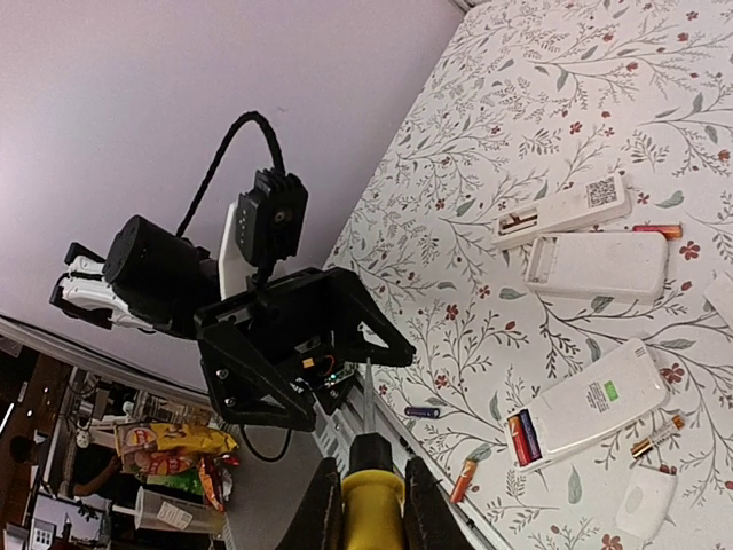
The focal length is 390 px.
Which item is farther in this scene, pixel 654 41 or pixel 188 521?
pixel 188 521

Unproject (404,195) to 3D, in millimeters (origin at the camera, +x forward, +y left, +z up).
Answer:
(597, -56, 120)

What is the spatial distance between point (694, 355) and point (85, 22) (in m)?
0.90

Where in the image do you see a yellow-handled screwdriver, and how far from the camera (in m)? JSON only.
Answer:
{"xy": [373, 504], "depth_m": 0.074}

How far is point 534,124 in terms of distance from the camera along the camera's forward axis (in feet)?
1.39

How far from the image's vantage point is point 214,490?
2.117 feet

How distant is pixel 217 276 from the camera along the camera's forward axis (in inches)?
11.66

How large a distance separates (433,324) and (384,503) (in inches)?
14.59

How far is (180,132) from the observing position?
0.59 metres

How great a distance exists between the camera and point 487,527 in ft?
0.91

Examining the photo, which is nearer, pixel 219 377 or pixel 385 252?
pixel 219 377

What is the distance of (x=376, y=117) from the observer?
731 mm

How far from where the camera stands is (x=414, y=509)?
0.07 metres

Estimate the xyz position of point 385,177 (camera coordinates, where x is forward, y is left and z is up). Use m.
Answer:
(0.668, -0.029, 0.167)

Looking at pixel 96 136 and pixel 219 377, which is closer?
pixel 219 377

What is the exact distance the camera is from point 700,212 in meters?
0.23

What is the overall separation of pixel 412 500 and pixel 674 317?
27.0cm

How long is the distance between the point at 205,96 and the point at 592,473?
0.73 m
